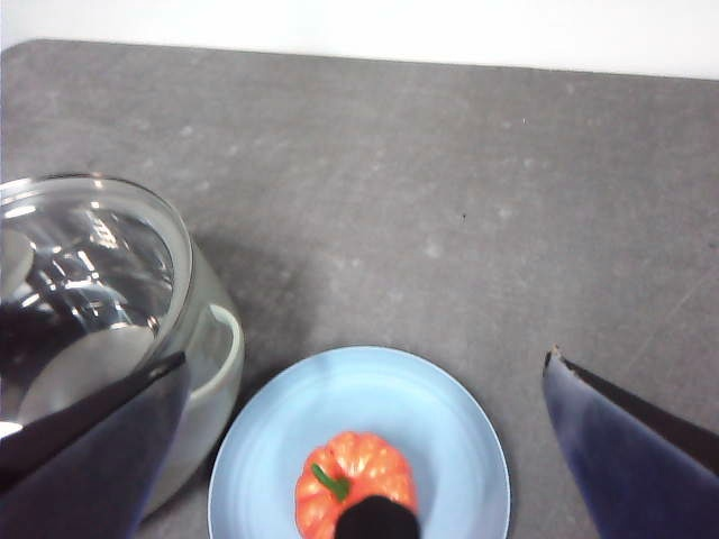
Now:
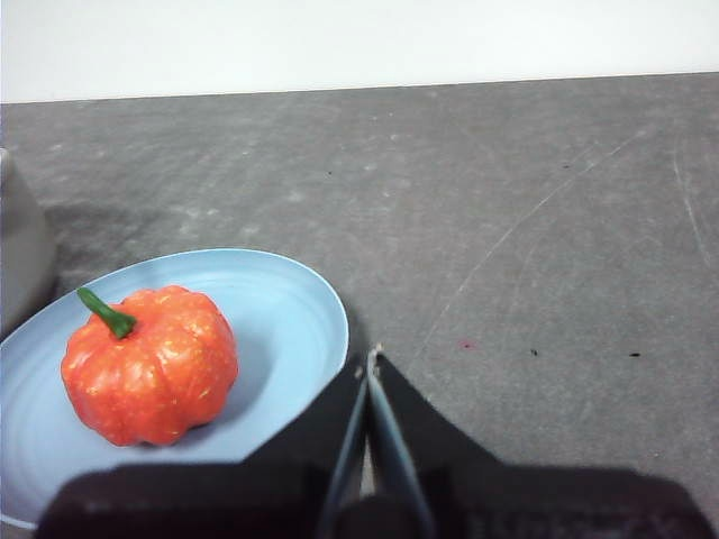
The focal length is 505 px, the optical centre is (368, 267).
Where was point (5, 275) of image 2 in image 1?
[223, 392]
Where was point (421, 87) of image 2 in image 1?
[556, 70]
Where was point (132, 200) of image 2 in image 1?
[278, 232]
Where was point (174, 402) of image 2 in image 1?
out of view
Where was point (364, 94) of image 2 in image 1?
[492, 77]
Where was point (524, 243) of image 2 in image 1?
[662, 360]
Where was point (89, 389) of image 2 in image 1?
out of view
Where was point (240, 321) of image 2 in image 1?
[403, 424]
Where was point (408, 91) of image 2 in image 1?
[541, 78]
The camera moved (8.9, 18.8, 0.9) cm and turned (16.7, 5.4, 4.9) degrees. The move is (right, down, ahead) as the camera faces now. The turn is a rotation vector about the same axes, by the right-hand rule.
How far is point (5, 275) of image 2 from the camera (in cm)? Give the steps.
Same point in image 1: (223, 392)
Lens distortion: small
With the camera's turn undone = (223, 392) rotated by (-16.7, -5.4, -4.9) degrees = (166, 591)
Disparity in y = 591 − 275 = 316 px
Pixels from centre = 591 − 267 = 324 px
Depth = (focal length × move down − pixels from centre × move ahead) ÷ disparity = (505 × 18.8 − 324 × 0.9) ÷ 316 = (9494 − 291.6) ÷ 316 = 9202.4 ÷ 316 = 29.1 cm
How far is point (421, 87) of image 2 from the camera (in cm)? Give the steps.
Same point in image 1: (556, 70)
Lens distortion: small
With the camera's turn undone = (556, 70) rotated by (-16.7, -5.4, -4.9) degrees = (483, 218)
Disparity in y = 218 − 87 = 131 px
Pixels from centre = 218 − 267 = -49 px
Depth = (focal length × move down − pixels from centre × move ahead) ÷ disparity = (505 × 18.8 − (-49) × 0.9) ÷ 131 = (9494 − (-44.1)) ÷ 131 = 9538.1 ÷ 131 = 72.8 cm
